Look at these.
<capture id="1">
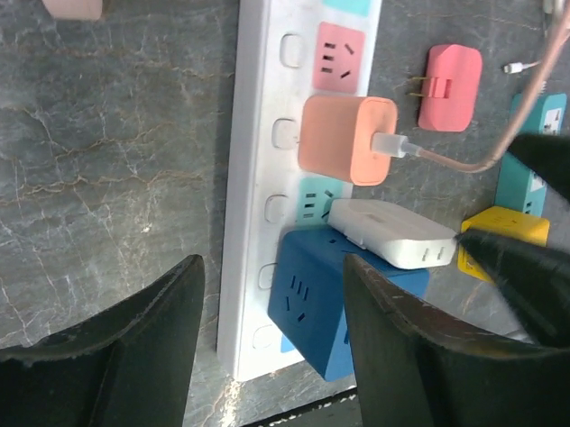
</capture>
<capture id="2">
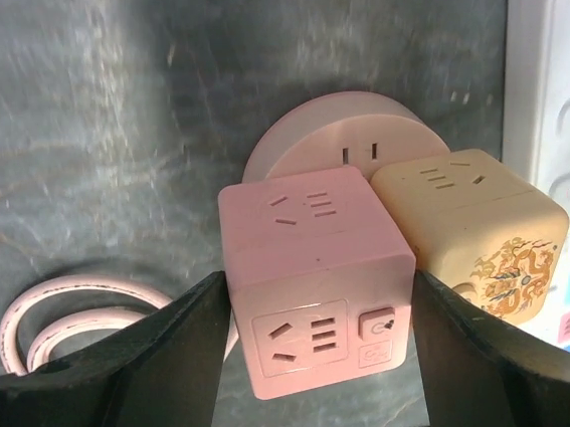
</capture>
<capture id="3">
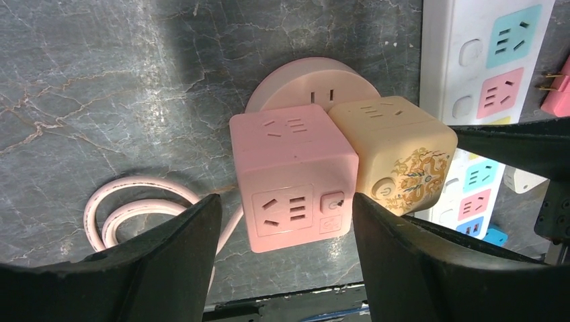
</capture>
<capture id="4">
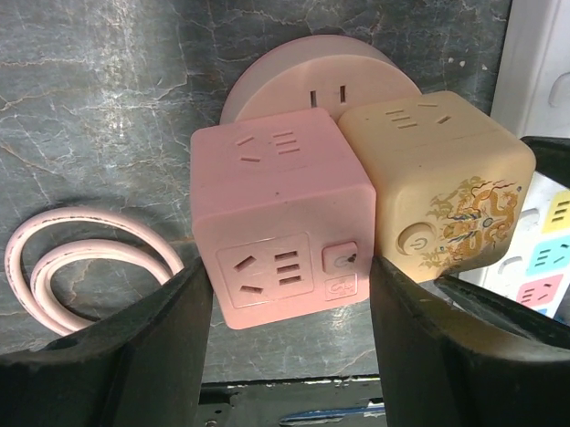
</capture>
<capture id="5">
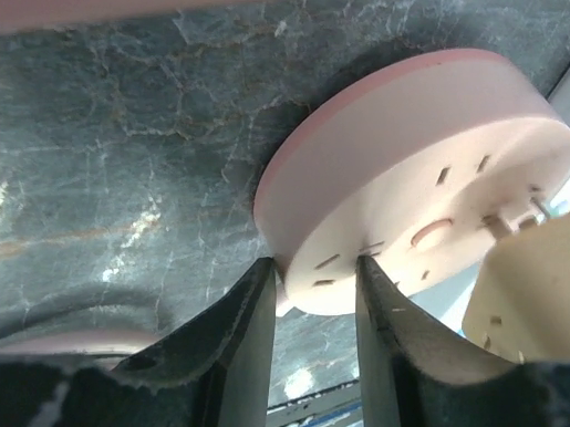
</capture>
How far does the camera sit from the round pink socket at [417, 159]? The round pink socket at [417, 159] has a depth from the camera of 115 mm.
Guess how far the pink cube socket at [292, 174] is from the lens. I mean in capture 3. From the lens, the pink cube socket at [292, 174] is about 133 mm away.
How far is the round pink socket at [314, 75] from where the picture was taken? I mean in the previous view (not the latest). The distance from the camera to the round pink socket at [314, 75] comes out to 158 mm.
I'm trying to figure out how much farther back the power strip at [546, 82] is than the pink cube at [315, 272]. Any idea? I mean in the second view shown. From the camera, the power strip at [546, 82] is more distant than the pink cube at [315, 272] by 50 mm.
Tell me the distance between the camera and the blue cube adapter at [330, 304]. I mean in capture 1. The blue cube adapter at [330, 304] lies at roughly 189 mm from the camera.
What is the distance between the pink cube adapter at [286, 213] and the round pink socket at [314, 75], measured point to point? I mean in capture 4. The distance separating the pink cube adapter at [286, 213] and the round pink socket at [314, 75] is roughly 66 mm.
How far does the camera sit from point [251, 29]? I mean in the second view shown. Point [251, 29] lies at roughly 173 mm from the camera.
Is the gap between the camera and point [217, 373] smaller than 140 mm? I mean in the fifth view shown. yes
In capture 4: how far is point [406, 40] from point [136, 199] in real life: Measured point to point, point [136, 199] and point [406, 40] are 158 mm apart.
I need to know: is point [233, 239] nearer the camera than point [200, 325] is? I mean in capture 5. no
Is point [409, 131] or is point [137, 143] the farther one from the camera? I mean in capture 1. Depth comparison of point [409, 131] and point [137, 143]: the farther is point [409, 131].
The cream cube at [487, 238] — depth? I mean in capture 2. The depth of the cream cube at [487, 238] is 136 mm.
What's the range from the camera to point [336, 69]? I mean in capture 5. The distance from the camera to point [336, 69] is 125 mm.
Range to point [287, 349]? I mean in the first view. Relative to the camera, point [287, 349] sits at a depth of 258 mm.
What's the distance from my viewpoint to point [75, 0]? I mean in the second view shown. The camera is separated from point [75, 0] by 158 mm.
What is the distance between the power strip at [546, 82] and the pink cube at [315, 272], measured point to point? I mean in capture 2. A string stretched from the power strip at [546, 82] to the pink cube at [315, 272] would measure 135 mm.
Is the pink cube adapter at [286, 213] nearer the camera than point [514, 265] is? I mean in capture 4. yes
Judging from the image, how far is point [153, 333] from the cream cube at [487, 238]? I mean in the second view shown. The real-world distance between point [153, 333] and the cream cube at [487, 238] is approximately 104 mm.
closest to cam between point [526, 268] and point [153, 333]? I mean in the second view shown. Checking point [526, 268] against point [153, 333], the one with less depth is point [153, 333].
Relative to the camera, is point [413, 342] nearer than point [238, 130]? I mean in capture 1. yes
